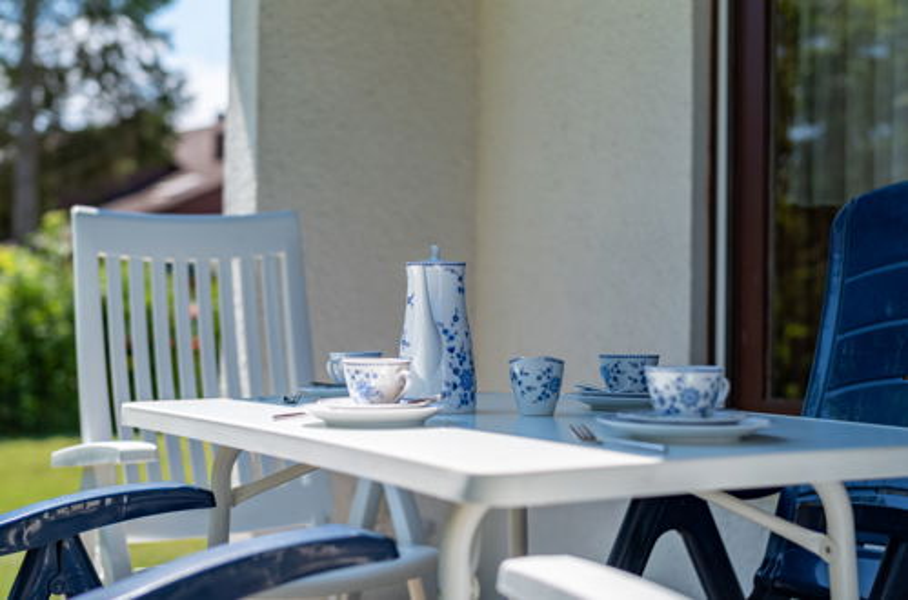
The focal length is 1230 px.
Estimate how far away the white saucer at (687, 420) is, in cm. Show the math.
Edges: (612, 418), (746, 418)
Real span ≈ 15.5 cm
Span in pixels = 746 - 612 = 134 px
Depth = focal length * real span / span in pixels = 1230 * 15.5 / 134 = 142.3 cm
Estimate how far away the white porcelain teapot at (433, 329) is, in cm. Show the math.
Edges: (433, 245), (448, 412)
Real span ≈ 25.4 cm
Span in pixels = sqrt((448 - 433)^2 + (412 - 245)^2) = 168 px
Depth = focal length * real span / span in pixels = 1230 * 25.4 / 168 = 186.0 cm
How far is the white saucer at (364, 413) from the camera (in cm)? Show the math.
Edges: (306, 410), (435, 415)
Real span ≈ 16.3 cm
Span in pixels = sqrt((435 - 306)^2 + (415 - 410)^2) = 129 px
Depth = focal length * real span / span in pixels = 1230 * 16.3 / 129 = 155.4 cm
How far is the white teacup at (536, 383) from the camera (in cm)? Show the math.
Edges: (536, 356), (536, 416)
Real span ≈ 8.6 cm
Span in pixels = 416 - 356 = 60 px
Depth = focal length * real span / span in pixels = 1230 * 8.6 / 60 = 176.3 cm
